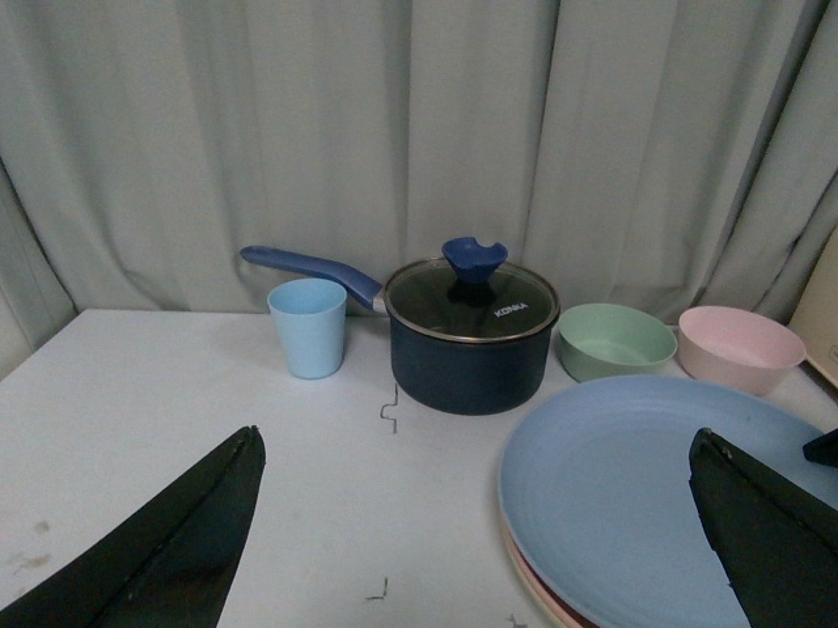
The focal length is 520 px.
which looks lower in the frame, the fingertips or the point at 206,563 The point at 206,563
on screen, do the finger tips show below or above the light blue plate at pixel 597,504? Above
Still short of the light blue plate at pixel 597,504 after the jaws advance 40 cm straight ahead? No
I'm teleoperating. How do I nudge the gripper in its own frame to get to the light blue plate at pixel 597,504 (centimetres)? right by 12.7, then down by 24.8, then forward by 19.5
